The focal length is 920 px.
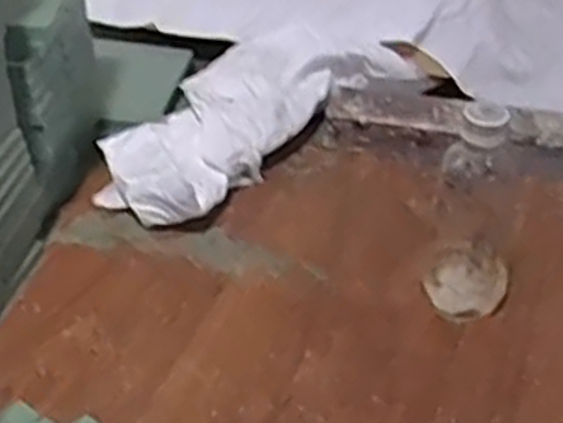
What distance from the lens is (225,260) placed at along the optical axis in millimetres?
710

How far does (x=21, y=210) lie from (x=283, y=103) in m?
0.26

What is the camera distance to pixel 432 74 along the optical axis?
0.87 metres

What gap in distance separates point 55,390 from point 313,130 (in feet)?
1.14

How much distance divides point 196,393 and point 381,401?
4.84 inches

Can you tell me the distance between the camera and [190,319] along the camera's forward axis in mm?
663

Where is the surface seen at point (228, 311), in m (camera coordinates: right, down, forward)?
(-0.038, 0.073, 0.669)

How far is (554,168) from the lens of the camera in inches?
31.13

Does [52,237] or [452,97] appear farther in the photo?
[452,97]

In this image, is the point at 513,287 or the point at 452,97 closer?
the point at 513,287

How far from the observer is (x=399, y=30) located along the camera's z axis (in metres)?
0.85

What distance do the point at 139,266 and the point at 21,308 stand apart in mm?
92

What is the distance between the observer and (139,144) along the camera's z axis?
0.73 meters

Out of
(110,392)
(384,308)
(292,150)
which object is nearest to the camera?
(110,392)

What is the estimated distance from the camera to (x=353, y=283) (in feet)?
2.28

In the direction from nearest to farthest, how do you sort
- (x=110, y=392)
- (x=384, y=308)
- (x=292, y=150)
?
(x=110, y=392) → (x=384, y=308) → (x=292, y=150)

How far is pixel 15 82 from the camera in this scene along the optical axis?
0.65 metres

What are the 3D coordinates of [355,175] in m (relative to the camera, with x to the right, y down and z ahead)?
(0.066, -0.032, 0.819)

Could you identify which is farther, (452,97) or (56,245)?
(452,97)

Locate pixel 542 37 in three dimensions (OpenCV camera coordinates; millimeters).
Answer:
(272, -181, 947)

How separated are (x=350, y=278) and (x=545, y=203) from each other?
198 mm

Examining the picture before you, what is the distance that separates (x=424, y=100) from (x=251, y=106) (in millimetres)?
163

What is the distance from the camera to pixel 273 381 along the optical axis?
625 millimetres
